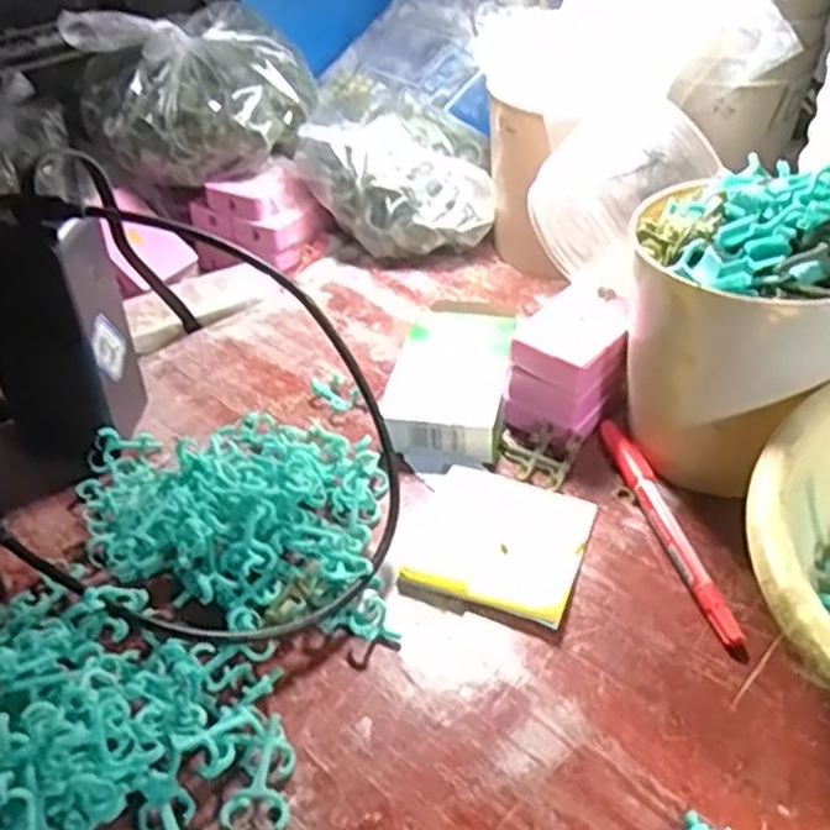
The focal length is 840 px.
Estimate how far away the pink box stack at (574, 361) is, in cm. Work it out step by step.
Opposite edges: (568, 285), (567, 436)
True span across the view ≈ 8.1 cm
Span in pixels = √((568 - 567)² + (436 - 285)²) = 151 px
Depth = focal length × true span / span in pixels = 840 × 8.1 / 151 = 45.1 cm
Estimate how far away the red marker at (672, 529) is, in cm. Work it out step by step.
Opposite edges: (605, 419), (739, 657)
True span across the view ≈ 12.9 cm
Span in pixels = √((739 - 605)² + (657 - 419)²) = 273 px
Depth = focal length × true span / span in pixels = 840 × 12.9 / 273 = 39.7 cm
